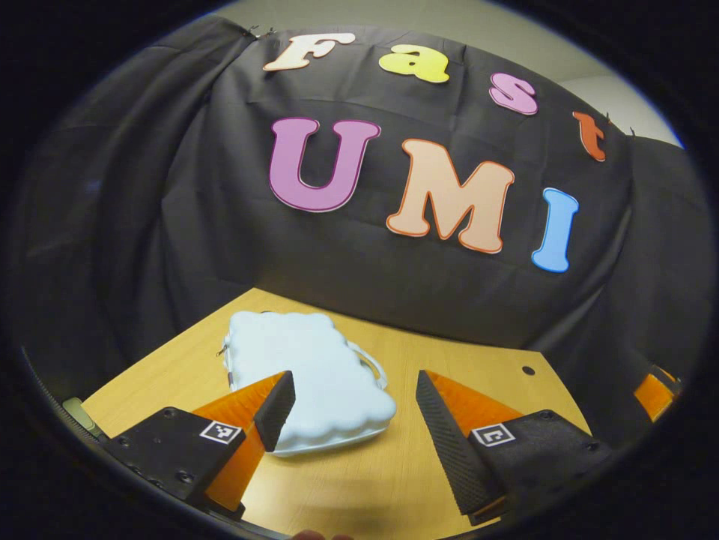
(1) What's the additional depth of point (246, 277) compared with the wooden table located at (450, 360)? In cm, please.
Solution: Point (246, 277) is farther by 15.7 cm.
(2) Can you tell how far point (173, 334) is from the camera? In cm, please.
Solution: Point (173, 334) sits about 77.5 cm away.
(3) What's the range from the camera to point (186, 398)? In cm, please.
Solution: That's 29.5 cm.
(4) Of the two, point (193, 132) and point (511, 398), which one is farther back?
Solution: Point (193, 132) is further.
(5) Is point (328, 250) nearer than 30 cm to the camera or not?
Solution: Nope.
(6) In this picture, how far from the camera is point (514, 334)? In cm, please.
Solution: Estimated at 67.2 cm.
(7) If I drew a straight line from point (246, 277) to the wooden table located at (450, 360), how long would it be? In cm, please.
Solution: Estimated: 72.1 cm.
